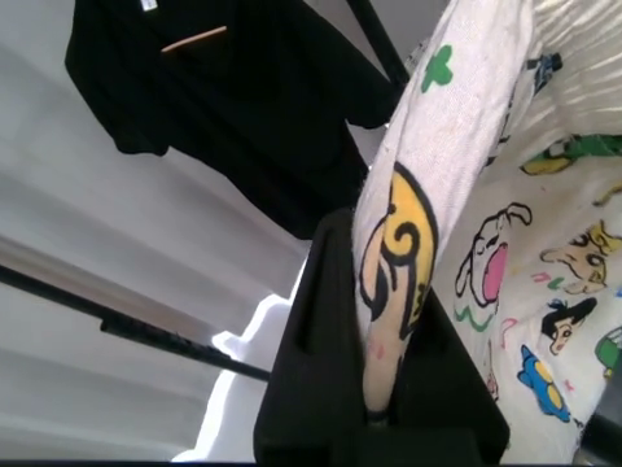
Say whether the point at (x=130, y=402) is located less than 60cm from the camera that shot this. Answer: no
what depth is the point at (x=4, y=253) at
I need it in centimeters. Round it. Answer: Somewhere near 89cm.
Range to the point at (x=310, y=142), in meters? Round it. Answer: Somewhere near 0.73m.
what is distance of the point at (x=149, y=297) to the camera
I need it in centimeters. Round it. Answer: Somewhere near 111cm.
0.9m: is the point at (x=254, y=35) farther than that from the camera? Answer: no
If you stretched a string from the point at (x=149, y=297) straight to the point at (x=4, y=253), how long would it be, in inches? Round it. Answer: roughly 13in
